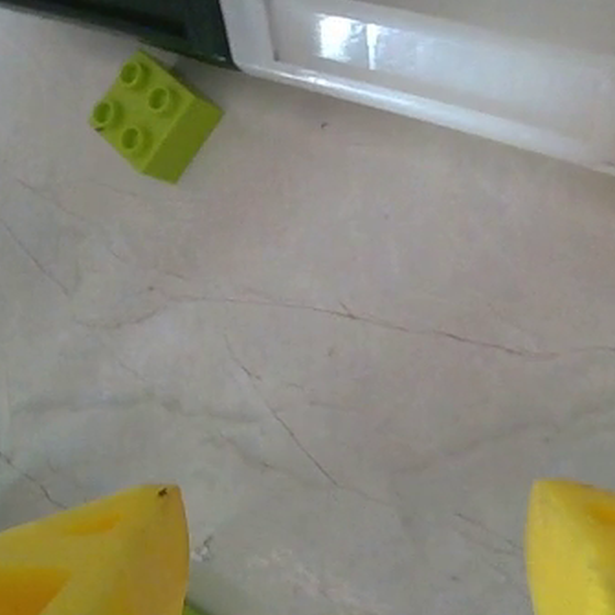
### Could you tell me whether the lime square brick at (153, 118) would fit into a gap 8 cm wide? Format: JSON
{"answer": true}

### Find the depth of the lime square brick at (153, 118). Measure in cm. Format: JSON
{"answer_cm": 24}

